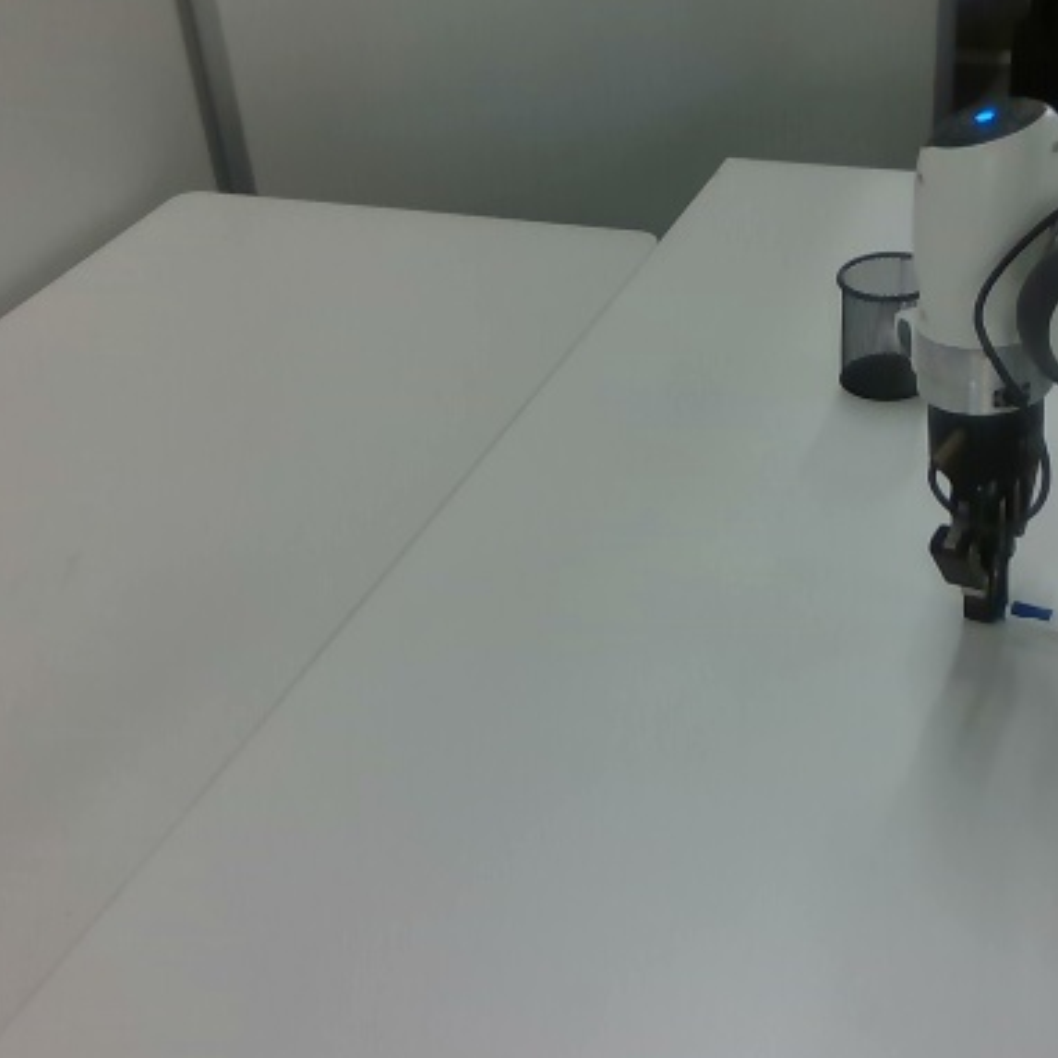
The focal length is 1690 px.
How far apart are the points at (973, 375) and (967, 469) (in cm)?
7.3
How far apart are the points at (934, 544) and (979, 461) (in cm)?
6.2
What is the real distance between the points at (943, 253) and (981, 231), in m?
0.03
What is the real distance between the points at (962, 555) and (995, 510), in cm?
4.6
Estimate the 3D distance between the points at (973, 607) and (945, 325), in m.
0.23
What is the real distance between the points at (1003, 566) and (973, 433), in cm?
14.0
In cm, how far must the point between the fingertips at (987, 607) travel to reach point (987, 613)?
1.9
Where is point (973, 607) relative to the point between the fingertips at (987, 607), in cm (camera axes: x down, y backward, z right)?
0.0, 2.0, -1.4
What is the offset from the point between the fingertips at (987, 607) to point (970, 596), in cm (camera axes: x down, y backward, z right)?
-0.8, 2.7, -1.7
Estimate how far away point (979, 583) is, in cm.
113.6
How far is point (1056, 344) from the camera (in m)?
0.93
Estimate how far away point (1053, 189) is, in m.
0.98
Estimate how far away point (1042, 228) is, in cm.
99.6
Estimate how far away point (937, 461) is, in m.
1.11
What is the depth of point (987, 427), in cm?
107.2
